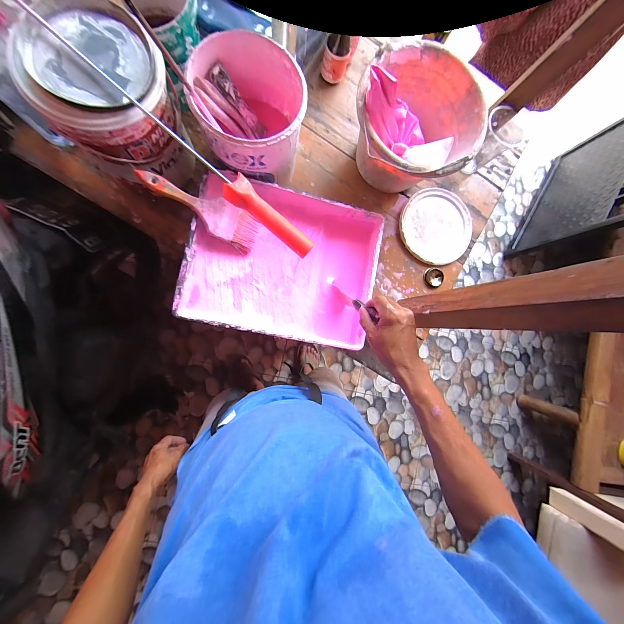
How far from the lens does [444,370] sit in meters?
1.438

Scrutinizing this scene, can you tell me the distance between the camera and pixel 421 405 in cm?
34.5

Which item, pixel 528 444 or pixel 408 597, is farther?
pixel 528 444

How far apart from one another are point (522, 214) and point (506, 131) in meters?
1.153

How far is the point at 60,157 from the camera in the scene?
0.533 metres

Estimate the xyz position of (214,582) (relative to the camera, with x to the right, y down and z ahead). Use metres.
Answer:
(-0.073, 0.202, 0.196)

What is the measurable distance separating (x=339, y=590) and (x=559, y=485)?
1629 mm

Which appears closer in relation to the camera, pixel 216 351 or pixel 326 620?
pixel 326 620

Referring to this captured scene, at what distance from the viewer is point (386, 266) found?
2.039ft

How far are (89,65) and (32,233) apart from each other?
0.407 metres

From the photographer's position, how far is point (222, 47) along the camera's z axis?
0.419 metres

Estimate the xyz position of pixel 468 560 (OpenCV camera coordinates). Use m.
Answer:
(0.139, 0.222, 0.234)

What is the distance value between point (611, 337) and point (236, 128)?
173.0cm

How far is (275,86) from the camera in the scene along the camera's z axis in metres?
0.485

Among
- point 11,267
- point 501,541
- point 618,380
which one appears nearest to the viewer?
point 501,541

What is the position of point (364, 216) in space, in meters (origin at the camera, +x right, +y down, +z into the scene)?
(0.109, -0.198, 0.545)

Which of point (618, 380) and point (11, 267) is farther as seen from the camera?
point (618, 380)

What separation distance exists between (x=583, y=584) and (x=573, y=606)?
4.874 ft

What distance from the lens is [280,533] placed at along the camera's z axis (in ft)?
0.663

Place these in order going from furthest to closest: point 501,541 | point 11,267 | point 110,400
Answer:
point 110,400
point 11,267
point 501,541

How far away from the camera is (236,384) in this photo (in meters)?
1.278

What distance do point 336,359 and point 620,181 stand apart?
144.0cm

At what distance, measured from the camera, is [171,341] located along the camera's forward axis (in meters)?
1.240
